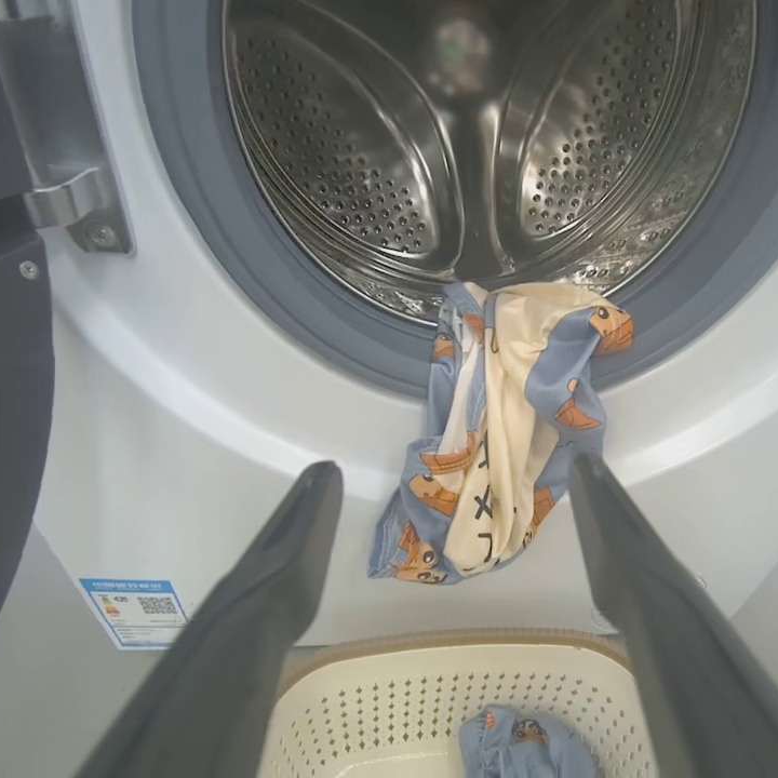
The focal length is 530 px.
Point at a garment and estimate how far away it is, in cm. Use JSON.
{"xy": [515, 747], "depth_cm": 38.7}
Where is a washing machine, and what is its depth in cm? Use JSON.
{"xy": [227, 171], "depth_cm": 24.4}
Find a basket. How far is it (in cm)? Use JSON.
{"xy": [380, 698], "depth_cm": 39.8}
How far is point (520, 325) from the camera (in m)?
0.322
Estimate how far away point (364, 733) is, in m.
0.413
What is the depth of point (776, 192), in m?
0.274
